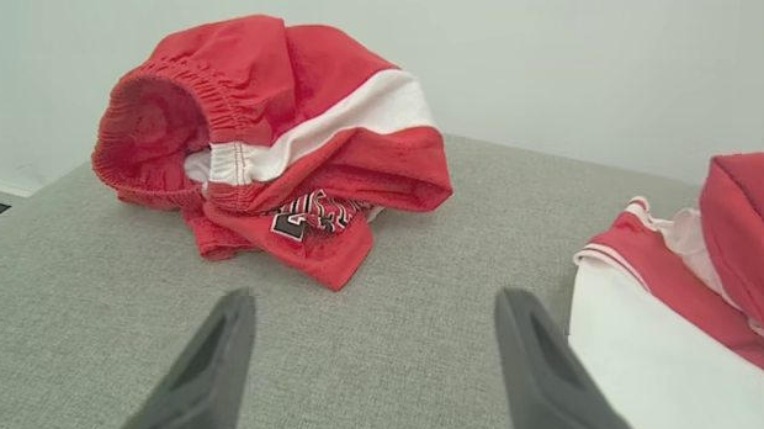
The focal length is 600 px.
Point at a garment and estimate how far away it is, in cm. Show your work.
Location: (271, 134)
Edge pixels: (202, 255), (352, 39)
Size in pixels = √((352 − 202)² + (255 − 39)²) = 263 px
Actual size ≈ 13.4 cm
Depth = focal length × actual size / size in pixels = 600 × 13.4 / 263 = 30.6 cm
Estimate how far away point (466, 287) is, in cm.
30.3
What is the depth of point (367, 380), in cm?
25.2
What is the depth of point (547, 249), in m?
0.337
